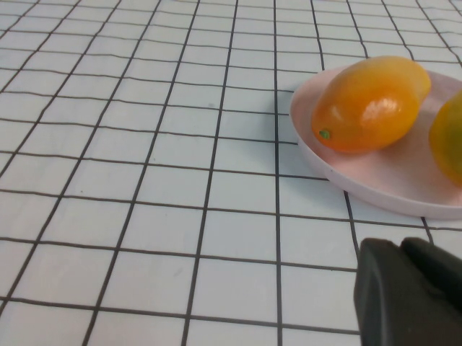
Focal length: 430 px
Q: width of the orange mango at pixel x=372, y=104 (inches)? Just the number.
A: 2.6
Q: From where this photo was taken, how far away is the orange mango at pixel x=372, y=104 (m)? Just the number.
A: 0.294
